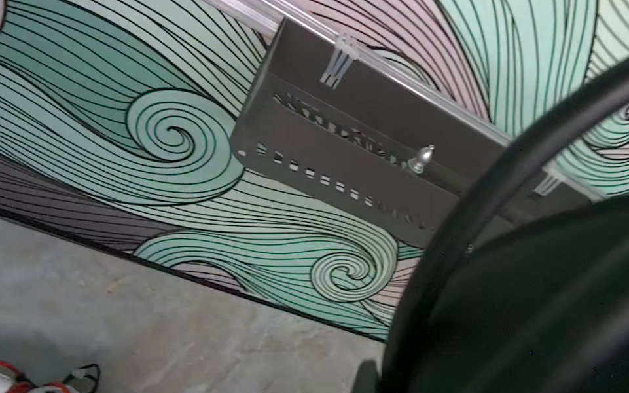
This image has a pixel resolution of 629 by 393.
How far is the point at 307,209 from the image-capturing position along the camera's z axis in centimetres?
60.0

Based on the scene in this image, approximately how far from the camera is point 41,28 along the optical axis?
46.8 centimetres

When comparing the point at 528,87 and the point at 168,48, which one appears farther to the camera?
the point at 168,48

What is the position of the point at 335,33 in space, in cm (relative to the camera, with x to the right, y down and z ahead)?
(2.1, -14.6, 40.8)

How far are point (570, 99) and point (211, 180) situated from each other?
0.543m

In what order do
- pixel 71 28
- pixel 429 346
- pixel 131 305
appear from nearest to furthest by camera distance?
pixel 429 346 → pixel 71 28 → pixel 131 305

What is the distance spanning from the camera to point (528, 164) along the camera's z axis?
66 mm

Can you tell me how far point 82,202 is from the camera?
24.14 inches

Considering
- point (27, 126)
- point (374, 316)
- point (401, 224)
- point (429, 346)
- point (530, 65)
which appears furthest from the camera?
point (374, 316)

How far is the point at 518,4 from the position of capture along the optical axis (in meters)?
0.385

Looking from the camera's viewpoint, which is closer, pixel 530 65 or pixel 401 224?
pixel 401 224

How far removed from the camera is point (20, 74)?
504 millimetres

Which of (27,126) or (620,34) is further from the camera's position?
(27,126)

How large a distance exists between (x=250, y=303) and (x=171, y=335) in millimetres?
112

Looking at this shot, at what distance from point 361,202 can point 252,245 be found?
0.316 m

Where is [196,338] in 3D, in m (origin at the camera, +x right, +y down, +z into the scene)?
(-0.139, 0.160, 0.615)

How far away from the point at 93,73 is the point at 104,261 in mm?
233

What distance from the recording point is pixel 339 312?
72.5 cm

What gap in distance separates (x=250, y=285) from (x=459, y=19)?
464mm

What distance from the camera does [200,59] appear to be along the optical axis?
0.474 metres

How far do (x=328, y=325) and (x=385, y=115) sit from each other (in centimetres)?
38.3

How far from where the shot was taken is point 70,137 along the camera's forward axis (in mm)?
552

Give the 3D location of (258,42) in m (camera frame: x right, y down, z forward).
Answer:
(-0.054, -0.148, 0.452)
